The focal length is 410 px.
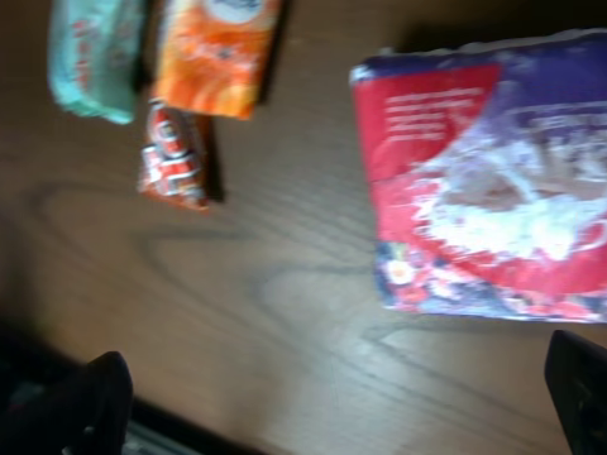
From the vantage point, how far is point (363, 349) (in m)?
0.286

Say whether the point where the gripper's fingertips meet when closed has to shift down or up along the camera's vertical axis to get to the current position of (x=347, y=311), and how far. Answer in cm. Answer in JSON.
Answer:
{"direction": "down", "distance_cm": 2.3}

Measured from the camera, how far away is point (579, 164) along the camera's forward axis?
15.1 cm

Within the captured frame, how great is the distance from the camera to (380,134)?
0.184 meters

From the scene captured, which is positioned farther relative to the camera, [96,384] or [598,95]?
[598,95]

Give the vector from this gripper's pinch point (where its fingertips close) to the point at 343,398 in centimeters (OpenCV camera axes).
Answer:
(2.5, 9.4, 21.1)

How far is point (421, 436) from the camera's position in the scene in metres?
0.291

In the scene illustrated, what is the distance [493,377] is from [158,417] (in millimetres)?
299

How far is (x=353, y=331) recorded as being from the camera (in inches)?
11.19

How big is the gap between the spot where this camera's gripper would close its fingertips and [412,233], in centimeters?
10.9

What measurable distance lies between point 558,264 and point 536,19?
12.1cm

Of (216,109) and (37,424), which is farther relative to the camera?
(216,109)

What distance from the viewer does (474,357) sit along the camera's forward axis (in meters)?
0.257

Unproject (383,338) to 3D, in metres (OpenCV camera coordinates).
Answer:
(0.055, 0.075, 0.277)

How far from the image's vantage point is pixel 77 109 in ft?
0.926

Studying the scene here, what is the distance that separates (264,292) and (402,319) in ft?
0.327

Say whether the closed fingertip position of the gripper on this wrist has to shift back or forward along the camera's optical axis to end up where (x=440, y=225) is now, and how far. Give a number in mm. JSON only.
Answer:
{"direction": "forward", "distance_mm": 85}

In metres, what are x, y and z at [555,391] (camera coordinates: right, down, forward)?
(0.057, 0.037, 0.088)

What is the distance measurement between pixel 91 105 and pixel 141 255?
0.404ft

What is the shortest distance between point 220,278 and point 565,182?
0.769ft

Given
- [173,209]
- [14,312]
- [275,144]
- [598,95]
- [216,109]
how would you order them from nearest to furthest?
[598,95]
[216,109]
[275,144]
[173,209]
[14,312]

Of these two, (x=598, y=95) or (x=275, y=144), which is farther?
(x=275, y=144)

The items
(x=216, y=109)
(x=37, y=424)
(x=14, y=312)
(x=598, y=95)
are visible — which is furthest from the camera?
(x=14, y=312)

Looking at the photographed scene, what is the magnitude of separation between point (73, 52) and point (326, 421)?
0.303 meters

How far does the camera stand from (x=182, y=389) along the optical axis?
365 mm

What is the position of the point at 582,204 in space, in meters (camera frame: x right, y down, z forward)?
(0.110, -0.009, 0.154)

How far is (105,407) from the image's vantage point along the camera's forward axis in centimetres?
8.9
